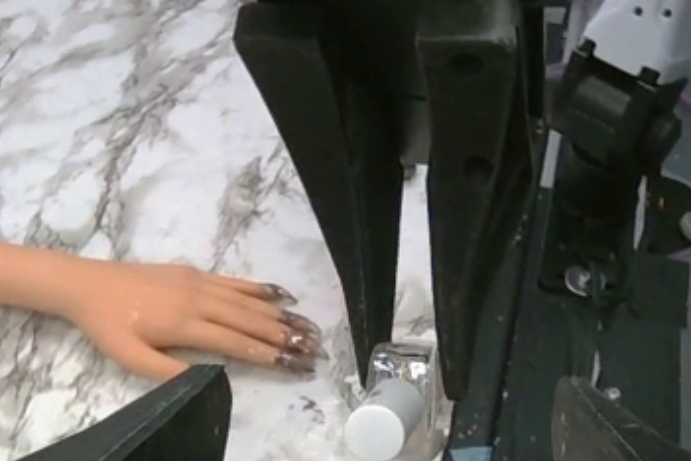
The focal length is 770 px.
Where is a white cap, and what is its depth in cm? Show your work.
Pixel: (382, 420)
Opposite edges: (360, 404), (407, 436)
Size in pixels = √((407 − 360)² + (436 − 404)²) = 57 px
Physical size ≈ 1.4 cm
Depth = focal length × physical size / size in pixels = 770 × 1.4 / 57 = 18.9 cm
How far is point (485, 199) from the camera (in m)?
0.202
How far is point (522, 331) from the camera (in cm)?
56.6
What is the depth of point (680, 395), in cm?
53.7
